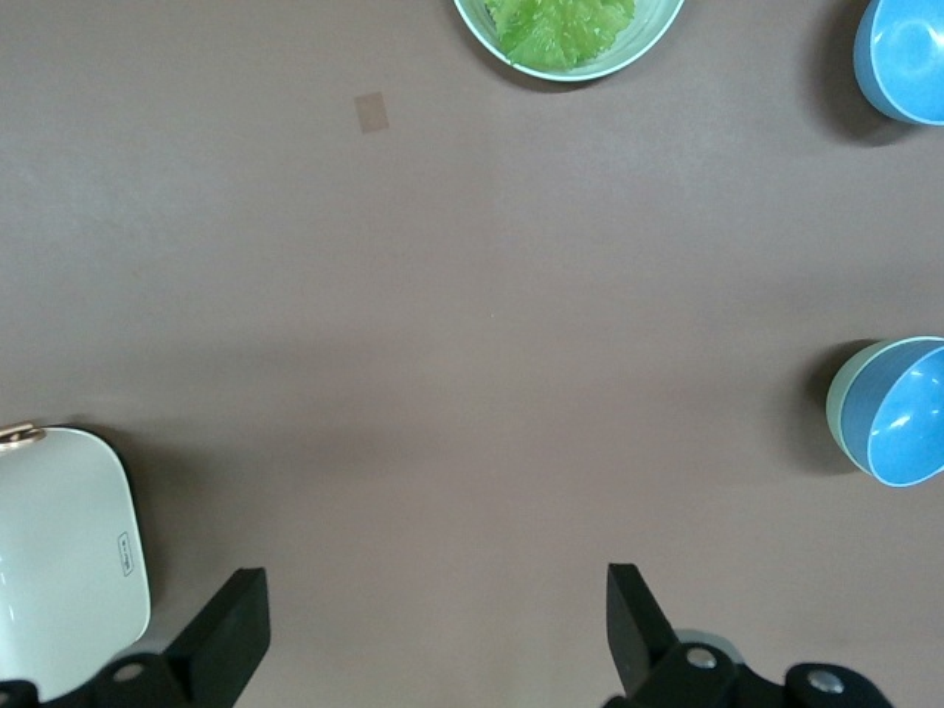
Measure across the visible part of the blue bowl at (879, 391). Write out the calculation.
Real size ≈ 12.1 cm
Edge pixels: (886, 342), (886, 483)
Size in the image = 483 - 342 = 141 px
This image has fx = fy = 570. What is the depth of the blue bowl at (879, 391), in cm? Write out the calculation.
Distance = focal length * real size / size in the image = 570 * 12.1 / 141 = 48.9 cm
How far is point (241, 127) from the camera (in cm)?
47.9
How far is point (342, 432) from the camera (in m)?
0.542
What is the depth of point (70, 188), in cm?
48.5
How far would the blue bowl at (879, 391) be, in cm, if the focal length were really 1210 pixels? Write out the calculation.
Distance = focal length * real size / size in the image = 1210 * 12.1 / 141 = 103.8 cm
